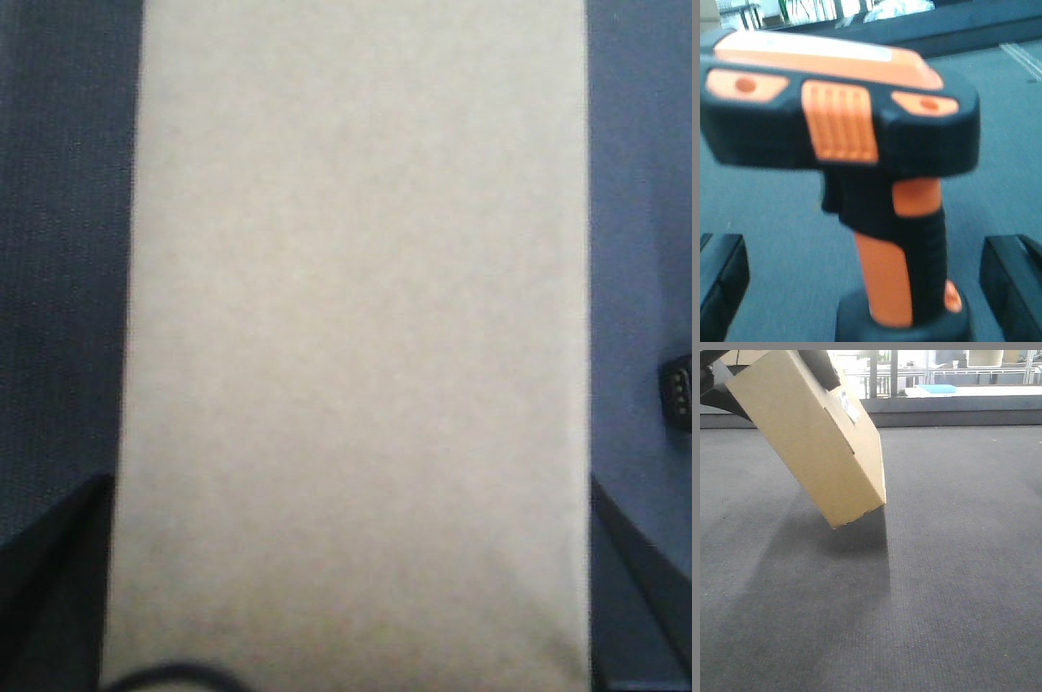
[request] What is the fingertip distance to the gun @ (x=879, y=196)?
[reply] 2.9cm.
